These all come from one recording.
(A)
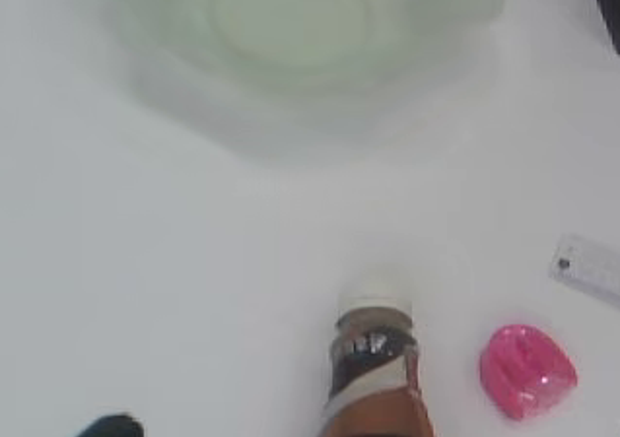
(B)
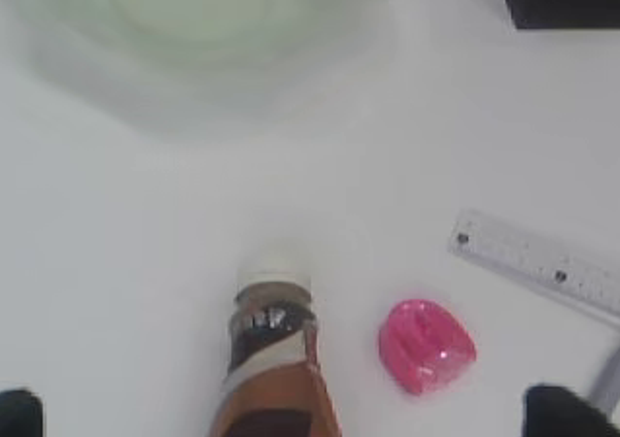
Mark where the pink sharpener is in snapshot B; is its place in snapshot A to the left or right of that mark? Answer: right
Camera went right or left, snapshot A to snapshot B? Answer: right
